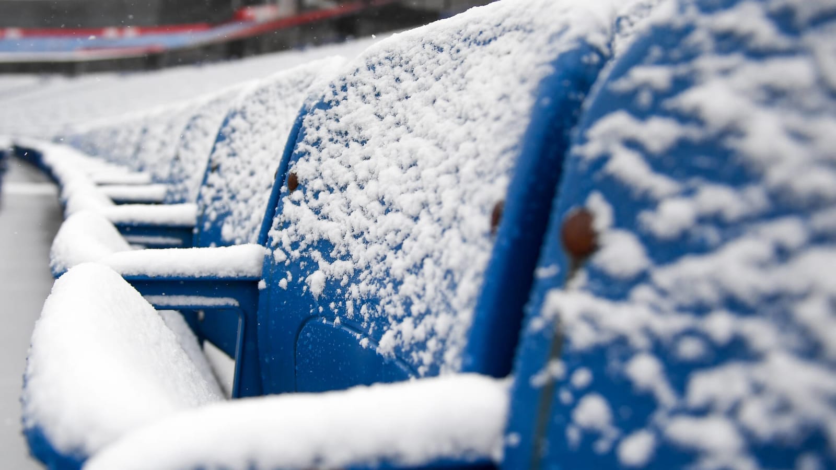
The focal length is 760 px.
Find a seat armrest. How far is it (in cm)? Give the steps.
Location: (190, 263)
Edge pixels: (100, 262), (263, 262)
Apparent size = 263 - 100 = 163 px
Actual size ≈ 22.0 cm
Distance = focal length · actual size / apparent size = 760 · 22.0 / 163 = 102.6 cm
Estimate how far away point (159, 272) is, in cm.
100.0
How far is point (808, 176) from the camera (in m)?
0.453
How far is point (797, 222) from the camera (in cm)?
45.5
